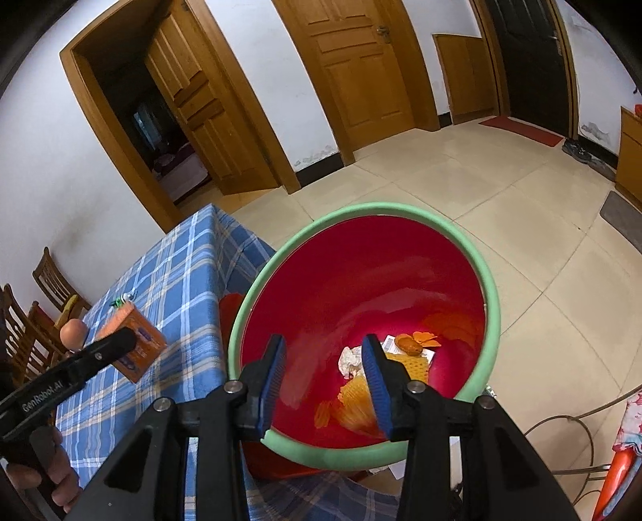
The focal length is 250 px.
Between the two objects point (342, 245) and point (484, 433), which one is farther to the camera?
point (342, 245)

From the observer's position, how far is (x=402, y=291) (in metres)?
0.328

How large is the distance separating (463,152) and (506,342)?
133.6 cm

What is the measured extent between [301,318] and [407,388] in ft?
0.837

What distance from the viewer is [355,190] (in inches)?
54.27

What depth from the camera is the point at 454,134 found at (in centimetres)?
152.9

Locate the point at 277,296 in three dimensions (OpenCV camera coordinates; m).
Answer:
(-0.052, 0.021, 0.286)

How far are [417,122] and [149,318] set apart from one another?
7.667ft

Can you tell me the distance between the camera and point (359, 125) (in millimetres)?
1679

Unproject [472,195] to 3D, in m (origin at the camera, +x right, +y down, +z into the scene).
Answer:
(0.747, -0.411, 1.009)

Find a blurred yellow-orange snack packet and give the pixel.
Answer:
(353, 403)

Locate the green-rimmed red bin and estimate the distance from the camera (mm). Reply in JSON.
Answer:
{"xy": [492, 299], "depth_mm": 143}

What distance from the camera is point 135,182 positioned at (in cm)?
115.0

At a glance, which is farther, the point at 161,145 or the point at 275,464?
the point at 161,145

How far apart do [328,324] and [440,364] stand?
18.6cm

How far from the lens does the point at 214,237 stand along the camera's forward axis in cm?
34.7

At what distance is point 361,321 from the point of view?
386 mm

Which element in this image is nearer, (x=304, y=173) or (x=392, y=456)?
(x=392, y=456)

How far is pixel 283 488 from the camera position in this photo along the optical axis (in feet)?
0.582
